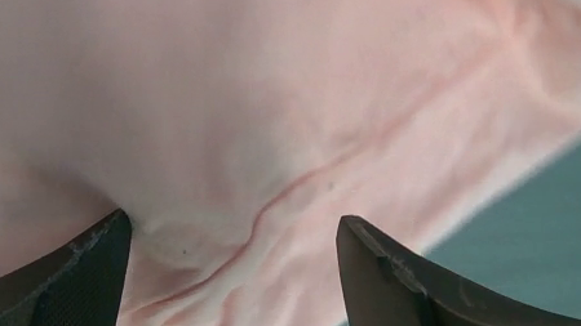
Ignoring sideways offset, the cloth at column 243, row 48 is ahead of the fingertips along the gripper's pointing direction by 3.3 cm.
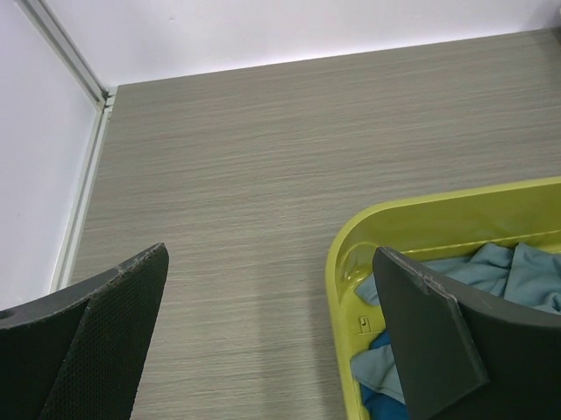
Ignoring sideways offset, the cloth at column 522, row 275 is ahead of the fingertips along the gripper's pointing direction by 10.3 cm.
